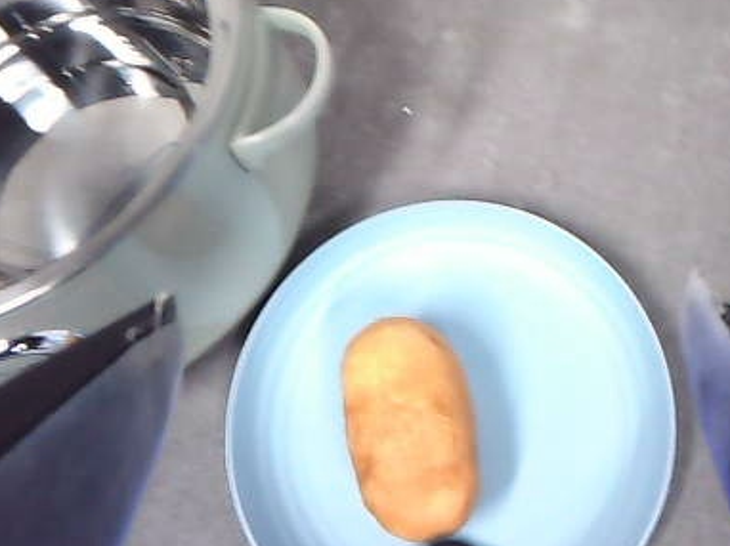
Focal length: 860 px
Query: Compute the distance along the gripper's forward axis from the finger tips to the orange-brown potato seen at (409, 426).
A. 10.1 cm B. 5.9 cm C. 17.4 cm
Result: C. 17.4 cm
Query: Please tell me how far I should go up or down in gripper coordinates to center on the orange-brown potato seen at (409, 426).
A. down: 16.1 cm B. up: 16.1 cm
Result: A. down: 16.1 cm
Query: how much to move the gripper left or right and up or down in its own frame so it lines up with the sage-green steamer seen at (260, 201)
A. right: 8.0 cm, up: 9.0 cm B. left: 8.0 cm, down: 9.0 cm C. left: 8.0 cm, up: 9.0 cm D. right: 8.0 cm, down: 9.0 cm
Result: B. left: 8.0 cm, down: 9.0 cm
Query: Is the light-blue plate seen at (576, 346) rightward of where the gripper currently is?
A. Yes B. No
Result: A. Yes
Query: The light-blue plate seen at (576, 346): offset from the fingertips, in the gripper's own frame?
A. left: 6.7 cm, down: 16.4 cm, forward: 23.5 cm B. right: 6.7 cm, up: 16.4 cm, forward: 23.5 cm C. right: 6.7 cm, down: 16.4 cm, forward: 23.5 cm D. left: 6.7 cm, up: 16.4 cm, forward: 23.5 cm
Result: C. right: 6.7 cm, down: 16.4 cm, forward: 23.5 cm
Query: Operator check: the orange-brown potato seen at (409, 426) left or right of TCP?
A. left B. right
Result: A. left
